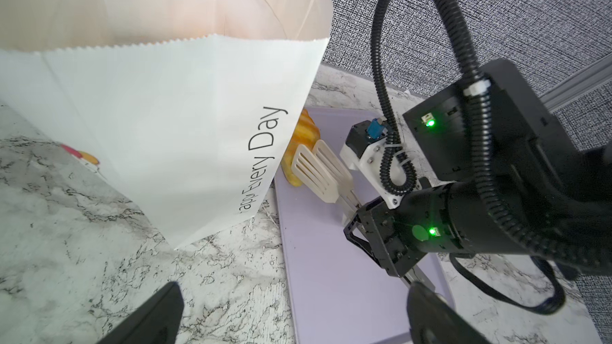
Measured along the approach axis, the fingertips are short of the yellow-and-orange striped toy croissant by 0.291 metres.
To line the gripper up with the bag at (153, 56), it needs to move 0.049 metres to the left.
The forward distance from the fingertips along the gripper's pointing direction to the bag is 0.029 metres.
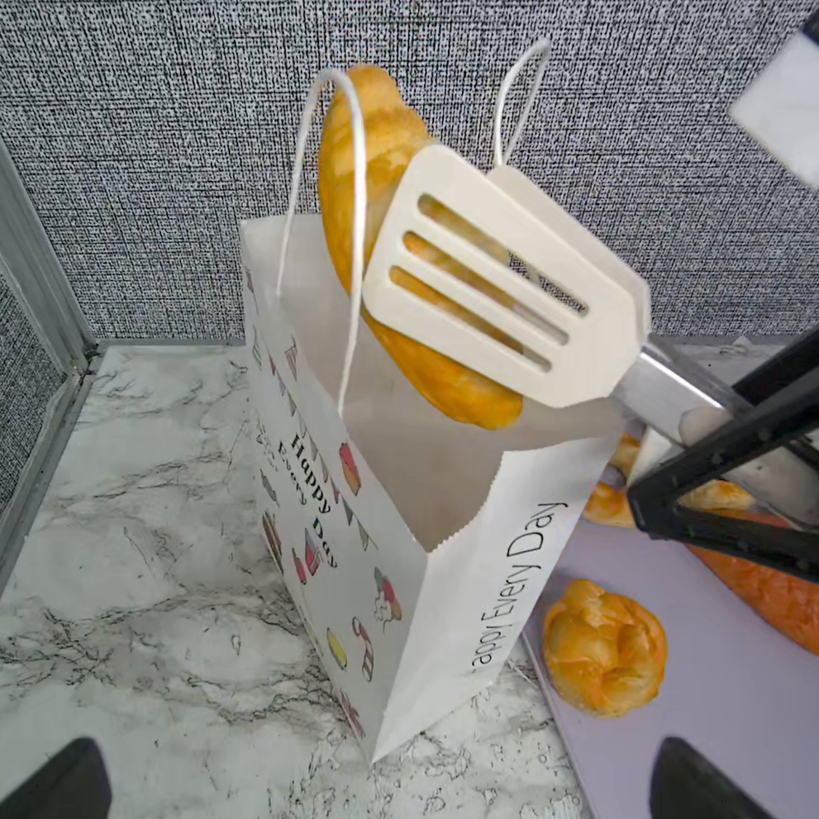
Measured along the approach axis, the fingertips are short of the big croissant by 0.132 metres.
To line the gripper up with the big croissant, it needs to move 0.034 metres to the right.
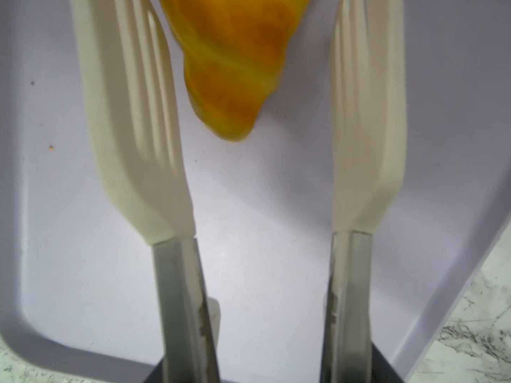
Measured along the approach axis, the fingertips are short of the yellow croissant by 0.030 metres.
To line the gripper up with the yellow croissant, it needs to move 0.012 metres to the left.
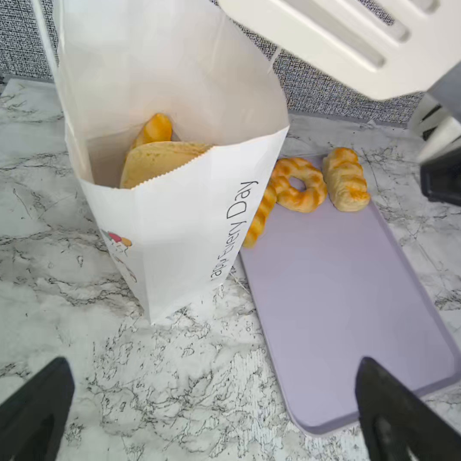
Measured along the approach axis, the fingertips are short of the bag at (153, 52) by 0.290 metres.
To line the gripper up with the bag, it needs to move 0.058 metres to the left.
